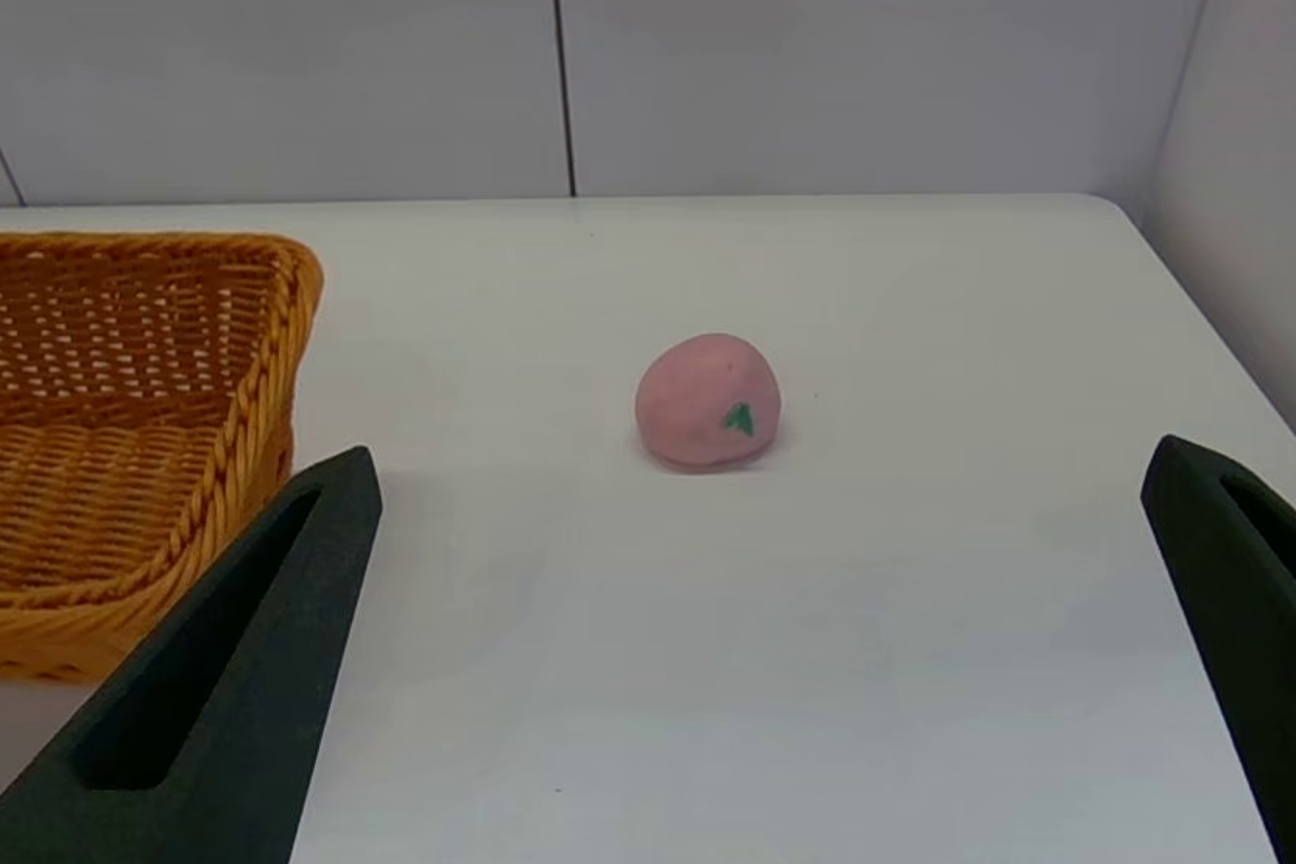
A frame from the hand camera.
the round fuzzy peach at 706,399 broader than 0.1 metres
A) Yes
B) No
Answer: B) No
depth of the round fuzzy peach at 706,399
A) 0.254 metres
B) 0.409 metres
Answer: B) 0.409 metres
